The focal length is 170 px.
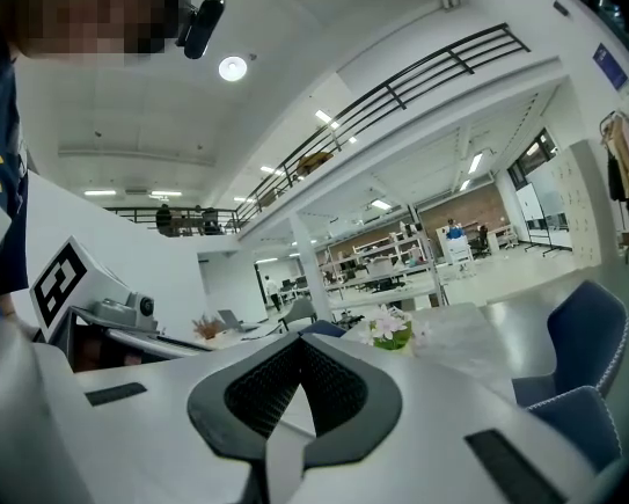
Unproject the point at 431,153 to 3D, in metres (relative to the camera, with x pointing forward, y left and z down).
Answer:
(2.783, -2.269, -1.863)

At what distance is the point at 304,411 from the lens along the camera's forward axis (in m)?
0.386

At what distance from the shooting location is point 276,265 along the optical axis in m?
6.172

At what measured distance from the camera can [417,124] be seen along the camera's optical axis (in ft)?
6.200

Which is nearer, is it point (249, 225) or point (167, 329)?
point (167, 329)

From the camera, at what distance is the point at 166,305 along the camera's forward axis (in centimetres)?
193.5

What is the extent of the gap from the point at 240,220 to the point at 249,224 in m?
0.979

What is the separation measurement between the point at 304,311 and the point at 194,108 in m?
4.837

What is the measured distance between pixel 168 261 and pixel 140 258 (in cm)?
43.3

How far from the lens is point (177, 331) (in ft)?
6.308

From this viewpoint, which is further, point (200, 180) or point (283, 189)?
point (200, 180)

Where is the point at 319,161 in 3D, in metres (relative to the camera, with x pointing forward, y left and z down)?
(3.225, -0.110, -1.782)

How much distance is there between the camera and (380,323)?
18.61 inches

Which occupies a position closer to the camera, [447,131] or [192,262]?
[447,131]

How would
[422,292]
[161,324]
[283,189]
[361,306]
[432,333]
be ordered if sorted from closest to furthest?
[432,333] < [161,324] < [422,292] < [361,306] < [283,189]

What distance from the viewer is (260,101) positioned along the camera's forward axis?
3.163 metres

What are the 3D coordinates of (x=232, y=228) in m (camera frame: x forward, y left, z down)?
(4.980, 2.509, -0.710)

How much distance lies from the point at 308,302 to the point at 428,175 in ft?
13.235

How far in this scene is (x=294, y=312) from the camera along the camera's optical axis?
7.235 ft

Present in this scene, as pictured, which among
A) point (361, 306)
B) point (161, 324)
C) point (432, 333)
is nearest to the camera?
point (432, 333)

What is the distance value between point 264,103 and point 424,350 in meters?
4.822

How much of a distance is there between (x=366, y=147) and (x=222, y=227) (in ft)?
14.171

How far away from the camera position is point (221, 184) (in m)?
5.000
